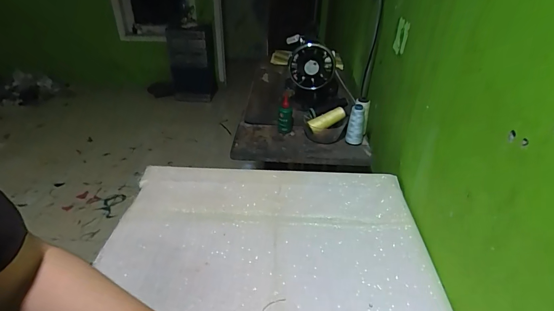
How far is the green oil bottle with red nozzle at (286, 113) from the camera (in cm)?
96.5
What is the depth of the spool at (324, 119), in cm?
94.1
